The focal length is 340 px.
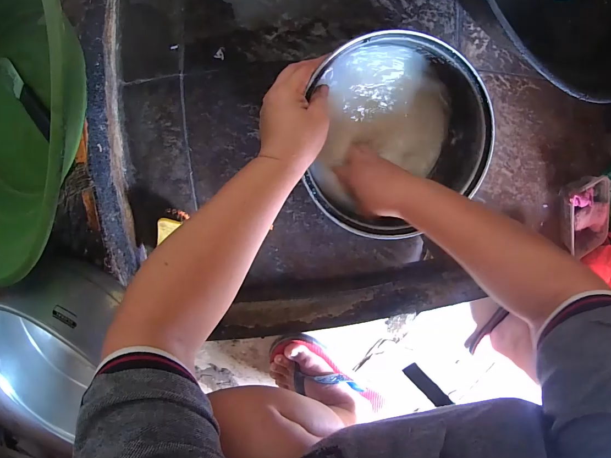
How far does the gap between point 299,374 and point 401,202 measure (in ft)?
1.060

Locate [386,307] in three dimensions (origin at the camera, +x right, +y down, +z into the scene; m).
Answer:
(0.130, 0.131, 0.537)

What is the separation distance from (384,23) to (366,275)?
0.404 m

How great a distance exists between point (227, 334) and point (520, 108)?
2.025 ft

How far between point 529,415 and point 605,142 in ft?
2.061

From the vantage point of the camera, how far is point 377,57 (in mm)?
358

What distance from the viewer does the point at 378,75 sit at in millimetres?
381

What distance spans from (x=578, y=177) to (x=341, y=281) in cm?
53.0

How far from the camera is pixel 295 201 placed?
1.662 ft

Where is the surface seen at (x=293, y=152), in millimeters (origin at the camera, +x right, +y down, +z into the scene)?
(-12, -69, 300)

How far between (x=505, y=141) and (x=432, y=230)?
11.74 inches

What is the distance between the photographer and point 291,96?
0.298 meters

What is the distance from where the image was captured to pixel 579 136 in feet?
1.567

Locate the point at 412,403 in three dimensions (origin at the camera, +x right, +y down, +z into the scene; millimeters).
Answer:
(198, 356, 592)

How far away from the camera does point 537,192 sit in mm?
532

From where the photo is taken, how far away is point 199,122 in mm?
446

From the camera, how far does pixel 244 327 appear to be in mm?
531

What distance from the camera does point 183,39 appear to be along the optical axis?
1.296 feet
